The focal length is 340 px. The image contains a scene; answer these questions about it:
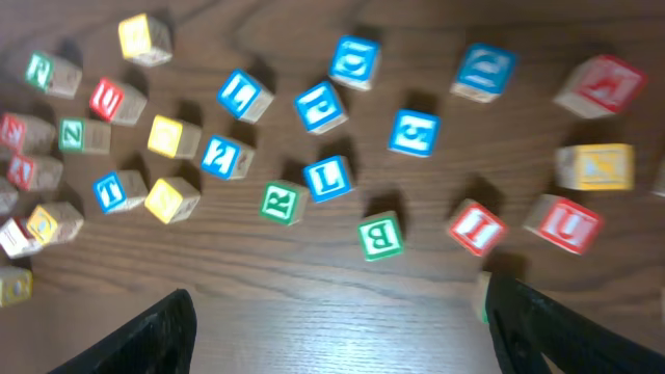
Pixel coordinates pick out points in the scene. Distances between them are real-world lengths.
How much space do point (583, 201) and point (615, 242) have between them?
0.04 meters

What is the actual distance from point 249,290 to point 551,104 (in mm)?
300

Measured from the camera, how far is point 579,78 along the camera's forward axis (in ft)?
0.75

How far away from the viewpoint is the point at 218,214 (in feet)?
1.06

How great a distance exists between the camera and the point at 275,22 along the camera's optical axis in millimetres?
301

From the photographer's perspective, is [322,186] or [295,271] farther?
[295,271]

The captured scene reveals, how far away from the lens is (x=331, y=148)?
29.5 cm

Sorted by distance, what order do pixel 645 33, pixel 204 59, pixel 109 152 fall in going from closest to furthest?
1. pixel 645 33
2. pixel 204 59
3. pixel 109 152

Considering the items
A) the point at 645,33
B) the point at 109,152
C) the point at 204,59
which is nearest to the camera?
the point at 645,33

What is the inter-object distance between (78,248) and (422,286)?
35.9 centimetres

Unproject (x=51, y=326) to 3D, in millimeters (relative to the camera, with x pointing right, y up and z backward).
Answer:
(-312, -159, -375)

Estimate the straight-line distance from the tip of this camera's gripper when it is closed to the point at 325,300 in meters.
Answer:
0.22

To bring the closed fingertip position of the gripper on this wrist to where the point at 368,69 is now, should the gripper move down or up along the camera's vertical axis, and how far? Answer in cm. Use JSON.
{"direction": "up", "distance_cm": 12.3}

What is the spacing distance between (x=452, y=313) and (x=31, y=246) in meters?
0.43

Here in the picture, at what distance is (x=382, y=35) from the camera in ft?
0.92

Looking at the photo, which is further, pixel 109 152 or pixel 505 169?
pixel 109 152

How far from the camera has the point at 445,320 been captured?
0.921 ft

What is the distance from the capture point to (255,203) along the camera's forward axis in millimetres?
313

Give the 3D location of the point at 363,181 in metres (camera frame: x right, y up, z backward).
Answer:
(0.029, 0.003, -0.290)

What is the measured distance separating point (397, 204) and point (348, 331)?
123 mm

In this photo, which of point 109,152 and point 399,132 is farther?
point 109,152

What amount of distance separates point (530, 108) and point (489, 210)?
0.277 feet

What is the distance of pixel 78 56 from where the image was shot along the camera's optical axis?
1.147 ft

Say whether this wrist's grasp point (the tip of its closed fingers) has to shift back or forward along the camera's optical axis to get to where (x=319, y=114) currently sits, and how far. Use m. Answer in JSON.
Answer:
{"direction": "forward", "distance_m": 0.170}

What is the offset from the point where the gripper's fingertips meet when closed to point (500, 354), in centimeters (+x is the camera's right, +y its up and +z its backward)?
(4.5, -1.0, 0.7)

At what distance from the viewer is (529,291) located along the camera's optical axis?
7.8 centimetres

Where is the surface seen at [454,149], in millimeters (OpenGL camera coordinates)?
(101, 29, -272)
